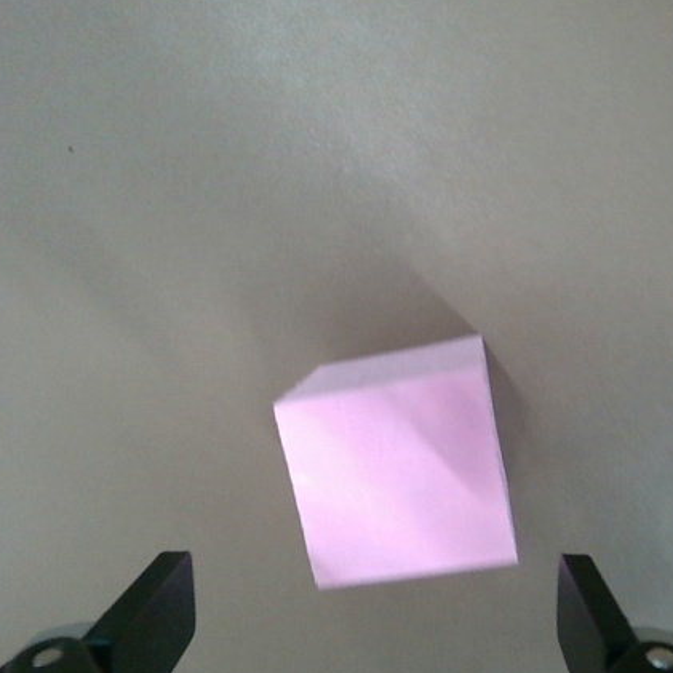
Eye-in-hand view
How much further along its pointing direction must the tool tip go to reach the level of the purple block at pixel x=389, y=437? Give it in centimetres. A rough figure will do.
2 cm.

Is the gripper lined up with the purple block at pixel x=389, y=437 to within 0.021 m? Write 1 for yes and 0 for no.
0

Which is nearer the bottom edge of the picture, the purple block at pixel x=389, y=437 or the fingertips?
The fingertips.

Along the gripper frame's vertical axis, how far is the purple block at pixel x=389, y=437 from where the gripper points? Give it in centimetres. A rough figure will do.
4 cm up.

